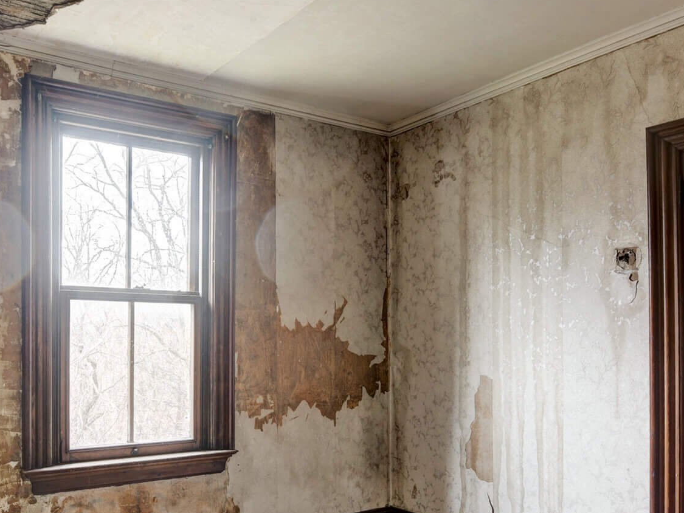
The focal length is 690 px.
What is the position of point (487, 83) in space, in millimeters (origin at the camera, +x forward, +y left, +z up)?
(4373, -866, 1041)

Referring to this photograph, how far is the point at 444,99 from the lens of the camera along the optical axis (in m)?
4.64

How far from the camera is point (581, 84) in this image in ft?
12.9

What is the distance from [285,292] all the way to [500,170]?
60.1 inches

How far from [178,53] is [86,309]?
4.82 ft

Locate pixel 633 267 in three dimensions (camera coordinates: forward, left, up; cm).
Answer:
(361, -145, -6)

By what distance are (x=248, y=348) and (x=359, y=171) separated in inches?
60.8

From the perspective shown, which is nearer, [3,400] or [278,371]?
[3,400]

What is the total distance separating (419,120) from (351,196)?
2.28 ft

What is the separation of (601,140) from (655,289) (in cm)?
85

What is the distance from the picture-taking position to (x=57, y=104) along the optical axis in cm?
362

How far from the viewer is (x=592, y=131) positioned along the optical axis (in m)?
3.86

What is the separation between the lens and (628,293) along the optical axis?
3.62m

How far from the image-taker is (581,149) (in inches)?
154

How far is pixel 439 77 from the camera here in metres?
4.26

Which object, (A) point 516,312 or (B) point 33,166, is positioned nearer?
(B) point 33,166

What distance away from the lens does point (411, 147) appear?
196 inches

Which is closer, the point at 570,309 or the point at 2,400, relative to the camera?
the point at 2,400

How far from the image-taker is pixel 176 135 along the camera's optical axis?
13.4 ft

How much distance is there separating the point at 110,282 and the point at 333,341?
1609 millimetres

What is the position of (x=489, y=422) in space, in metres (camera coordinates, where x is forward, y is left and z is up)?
(4.23, -0.88, -1.01)
